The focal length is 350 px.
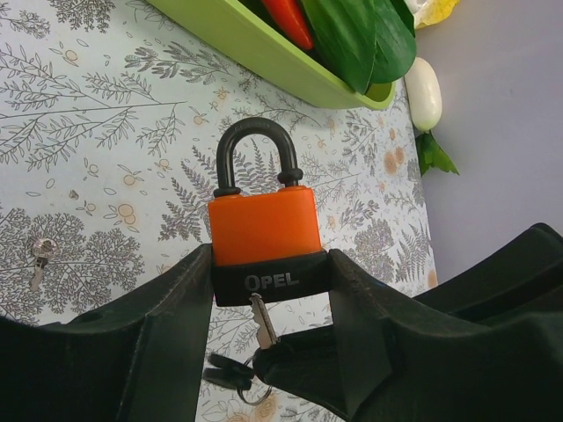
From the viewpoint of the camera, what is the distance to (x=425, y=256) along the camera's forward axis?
2.040 feet

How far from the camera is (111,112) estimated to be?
0.262 m

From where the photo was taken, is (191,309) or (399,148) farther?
(399,148)

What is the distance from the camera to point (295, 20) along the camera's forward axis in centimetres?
32.3

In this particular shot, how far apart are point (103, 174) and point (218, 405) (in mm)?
217

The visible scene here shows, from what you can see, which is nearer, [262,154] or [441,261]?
[262,154]

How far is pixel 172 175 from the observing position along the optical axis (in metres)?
0.293

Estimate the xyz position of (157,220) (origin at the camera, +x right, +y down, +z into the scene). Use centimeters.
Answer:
(-9.5, 0.5, 28.0)

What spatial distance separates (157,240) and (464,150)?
0.571 meters

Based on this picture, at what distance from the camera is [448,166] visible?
61.0 cm

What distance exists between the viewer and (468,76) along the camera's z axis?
59.9 centimetres

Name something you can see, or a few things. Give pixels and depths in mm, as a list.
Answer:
- orange padlock [261, 227]: 130 mm
- key [261, 318]: 135 mm

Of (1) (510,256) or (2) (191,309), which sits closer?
(2) (191,309)

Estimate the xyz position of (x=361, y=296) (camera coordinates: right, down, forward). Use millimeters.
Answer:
(23, 22, 93)

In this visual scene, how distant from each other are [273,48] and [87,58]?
0.148 m

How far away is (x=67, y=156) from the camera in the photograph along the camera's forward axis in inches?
9.39

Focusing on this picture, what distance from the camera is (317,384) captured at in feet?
0.457

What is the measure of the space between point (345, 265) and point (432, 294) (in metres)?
0.052
